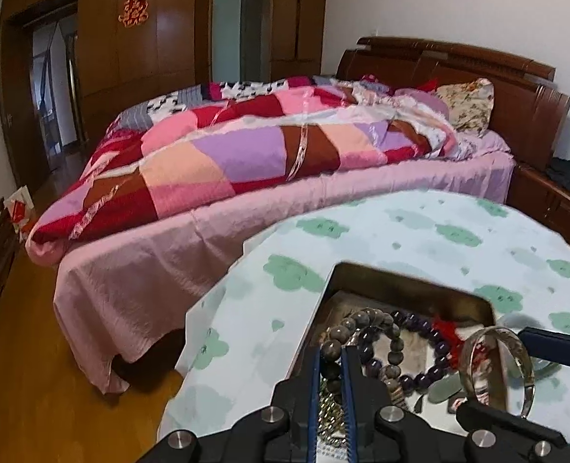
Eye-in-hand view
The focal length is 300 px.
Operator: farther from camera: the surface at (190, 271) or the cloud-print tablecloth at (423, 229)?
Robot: The surface at (190, 271) is farther.
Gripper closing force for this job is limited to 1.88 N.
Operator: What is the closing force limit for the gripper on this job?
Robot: 1.88 N
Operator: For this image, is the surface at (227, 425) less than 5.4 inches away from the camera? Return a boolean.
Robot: false
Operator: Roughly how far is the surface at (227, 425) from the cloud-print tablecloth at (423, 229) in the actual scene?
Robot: They're about 13.1 inches apart.
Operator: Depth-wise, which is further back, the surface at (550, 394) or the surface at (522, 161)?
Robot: The surface at (522, 161) is more distant.
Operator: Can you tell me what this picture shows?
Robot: A bedroom with a colourfully covered bed behind a table, where an open tin of beaded bracelets sits near dark gripper parts.
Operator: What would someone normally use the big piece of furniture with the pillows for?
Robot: Sleeping
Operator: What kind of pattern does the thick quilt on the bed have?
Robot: Multicoloured patchwork blocks
